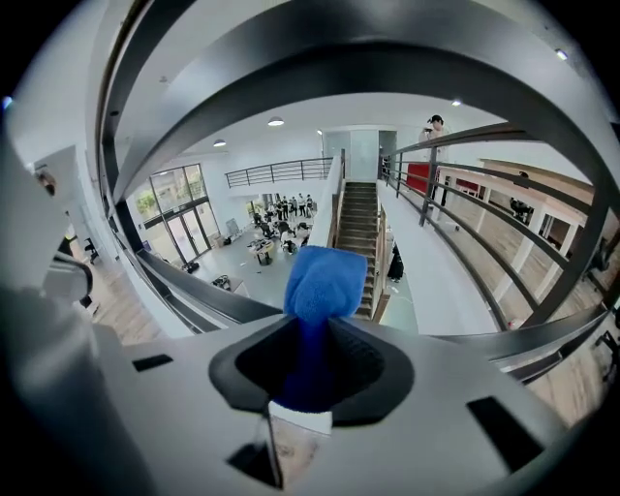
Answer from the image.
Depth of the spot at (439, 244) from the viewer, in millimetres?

roughly 1082 millimetres

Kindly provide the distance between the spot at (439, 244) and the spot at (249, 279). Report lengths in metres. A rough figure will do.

roughly 5.40 metres

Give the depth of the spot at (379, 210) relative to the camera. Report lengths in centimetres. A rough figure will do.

roughly 466 centimetres

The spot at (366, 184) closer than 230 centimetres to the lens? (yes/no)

no

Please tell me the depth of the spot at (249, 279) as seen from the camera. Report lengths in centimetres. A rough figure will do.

roughly 503 centimetres

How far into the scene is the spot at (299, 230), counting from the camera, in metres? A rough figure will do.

roughly 6.44 metres

